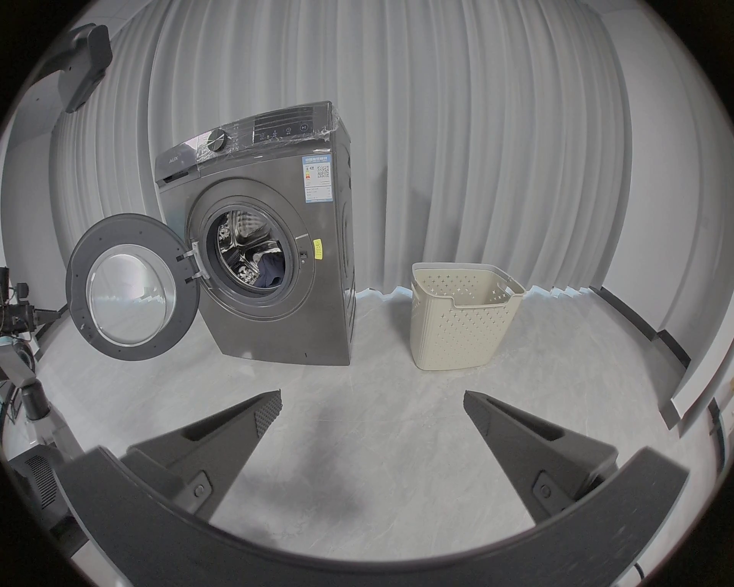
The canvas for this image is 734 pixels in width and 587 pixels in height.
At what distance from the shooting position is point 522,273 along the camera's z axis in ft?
3.734

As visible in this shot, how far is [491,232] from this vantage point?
3.306 ft

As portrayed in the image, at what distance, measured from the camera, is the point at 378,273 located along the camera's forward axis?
117.9 cm

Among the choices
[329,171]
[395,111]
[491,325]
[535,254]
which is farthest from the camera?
[535,254]

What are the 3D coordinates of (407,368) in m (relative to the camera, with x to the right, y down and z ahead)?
(0.157, 0.300, 0.744)

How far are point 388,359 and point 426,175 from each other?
35.51 inches

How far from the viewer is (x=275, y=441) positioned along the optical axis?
0.482 meters

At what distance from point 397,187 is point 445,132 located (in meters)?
0.372

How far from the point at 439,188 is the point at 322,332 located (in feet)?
2.873

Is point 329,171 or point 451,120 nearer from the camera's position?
point 329,171

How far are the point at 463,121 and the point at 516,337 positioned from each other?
1.116 meters

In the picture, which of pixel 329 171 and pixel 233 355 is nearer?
pixel 329 171

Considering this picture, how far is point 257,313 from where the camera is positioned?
0.622 metres

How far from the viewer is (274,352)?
716 mm

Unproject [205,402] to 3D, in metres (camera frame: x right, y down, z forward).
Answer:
(-0.615, 0.420, 0.556)

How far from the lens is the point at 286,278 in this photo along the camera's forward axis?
0.551m

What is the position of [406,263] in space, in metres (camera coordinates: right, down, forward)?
(0.227, -0.176, 1.157)

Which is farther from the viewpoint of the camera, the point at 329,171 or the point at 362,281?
the point at 362,281

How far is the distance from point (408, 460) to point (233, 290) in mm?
759

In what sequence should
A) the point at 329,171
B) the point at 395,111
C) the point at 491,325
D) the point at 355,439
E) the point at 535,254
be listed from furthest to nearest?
1. the point at 535,254
2. the point at 395,111
3. the point at 491,325
4. the point at 355,439
5. the point at 329,171

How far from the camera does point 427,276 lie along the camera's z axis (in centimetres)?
77.1

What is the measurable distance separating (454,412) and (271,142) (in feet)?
3.040

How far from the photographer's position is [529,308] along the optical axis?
1.058m
